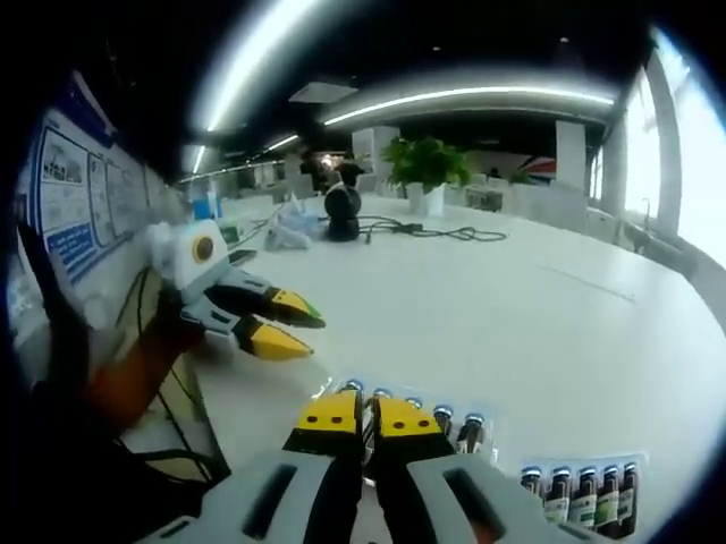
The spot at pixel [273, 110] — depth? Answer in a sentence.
Measured from the camera, the spot at pixel [273, 110] is 3.515 metres away.
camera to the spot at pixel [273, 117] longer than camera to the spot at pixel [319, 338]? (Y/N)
Y
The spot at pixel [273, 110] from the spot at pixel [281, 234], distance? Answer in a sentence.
The straight-line distance between the spot at pixel [273, 110] and the spot at pixel [281, 234] is 4.668 metres.
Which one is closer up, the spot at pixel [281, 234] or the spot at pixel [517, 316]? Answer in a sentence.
Between the spot at pixel [281, 234] and the spot at pixel [517, 316], the lens is nearest to the spot at pixel [517, 316].
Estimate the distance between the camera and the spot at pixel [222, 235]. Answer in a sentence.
The spot at pixel [222, 235] appears at a camera distance of 0.654 metres.
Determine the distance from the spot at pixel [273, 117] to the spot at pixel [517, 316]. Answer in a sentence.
Going straight from the spot at pixel [273, 117] to the spot at pixel [517, 316] covers 5.355 metres.
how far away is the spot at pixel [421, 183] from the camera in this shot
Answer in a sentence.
Along the camera's viewing axis, the spot at pixel [421, 183] is 0.837 metres out.
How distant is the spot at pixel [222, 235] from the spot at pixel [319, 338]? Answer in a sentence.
Measured in 3D, the distance from the spot at pixel [319, 338] to the spot at pixel [222, 235] is 0.621 metres.
